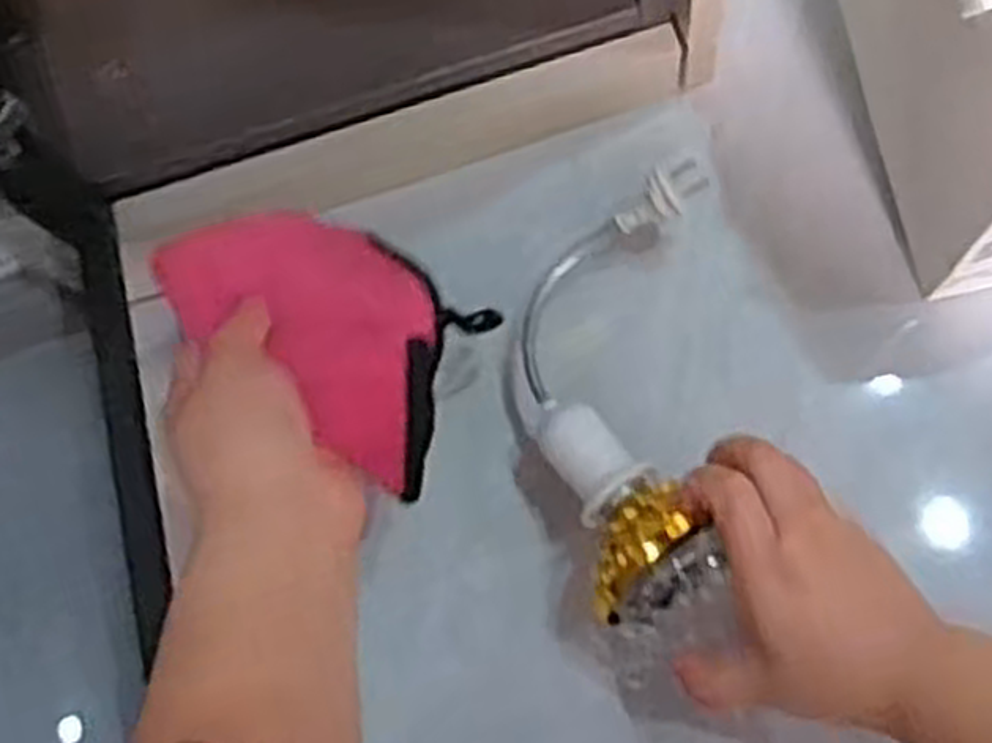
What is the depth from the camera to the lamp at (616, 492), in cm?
61.0
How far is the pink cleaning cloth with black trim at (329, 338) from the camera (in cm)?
54.1
